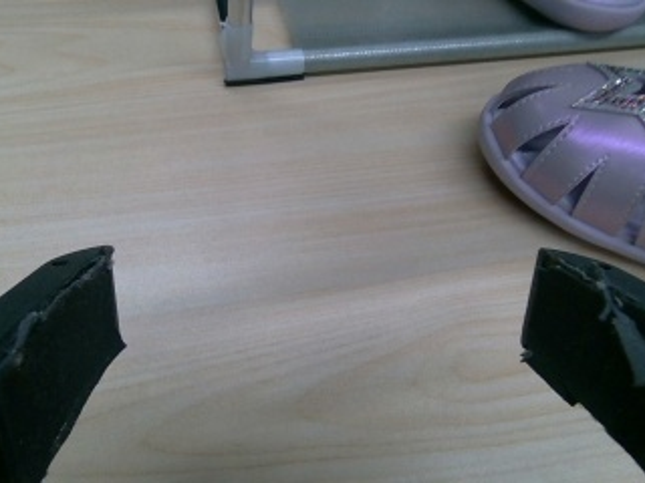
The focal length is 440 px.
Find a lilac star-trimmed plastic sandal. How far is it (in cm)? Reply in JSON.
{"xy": [593, 133], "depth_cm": 14.6}
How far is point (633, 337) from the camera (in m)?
0.07
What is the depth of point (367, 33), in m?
0.22
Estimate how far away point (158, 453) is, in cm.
12.1
